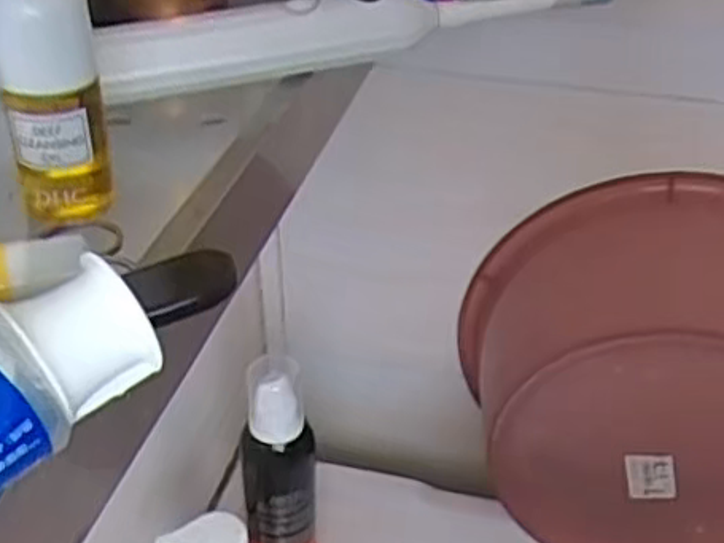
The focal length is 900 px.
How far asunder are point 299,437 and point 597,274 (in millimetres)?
249

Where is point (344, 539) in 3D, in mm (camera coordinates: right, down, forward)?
(-14, 214, 706)

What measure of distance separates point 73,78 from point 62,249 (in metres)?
0.056

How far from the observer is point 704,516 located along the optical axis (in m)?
0.606

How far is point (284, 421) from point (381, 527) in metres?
0.206

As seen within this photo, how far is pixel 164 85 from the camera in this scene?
0.347 meters

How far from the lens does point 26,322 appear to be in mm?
187

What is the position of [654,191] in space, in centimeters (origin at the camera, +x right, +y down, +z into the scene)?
(19.9, -5.4, 61.1)

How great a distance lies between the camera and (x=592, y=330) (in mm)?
681

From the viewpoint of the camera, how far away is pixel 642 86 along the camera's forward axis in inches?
23.35

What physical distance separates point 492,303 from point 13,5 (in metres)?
0.486

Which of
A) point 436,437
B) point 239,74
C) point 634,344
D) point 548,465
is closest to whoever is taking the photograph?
point 239,74

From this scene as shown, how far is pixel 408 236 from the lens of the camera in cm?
64.0

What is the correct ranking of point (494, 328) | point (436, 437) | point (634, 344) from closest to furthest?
point (634, 344), point (494, 328), point (436, 437)

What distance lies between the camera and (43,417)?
0.181 m

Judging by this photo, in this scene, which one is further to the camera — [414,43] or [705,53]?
[705,53]

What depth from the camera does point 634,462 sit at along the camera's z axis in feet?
1.955

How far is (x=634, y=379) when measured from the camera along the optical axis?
1.829 feet

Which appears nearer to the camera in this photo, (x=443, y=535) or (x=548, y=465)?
(x=548, y=465)

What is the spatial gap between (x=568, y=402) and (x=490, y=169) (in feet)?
0.572

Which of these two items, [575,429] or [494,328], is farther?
[494,328]

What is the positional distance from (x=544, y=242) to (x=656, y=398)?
0.478 feet

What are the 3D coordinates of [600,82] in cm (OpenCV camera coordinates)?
(15.6, -12.3, 59.1)
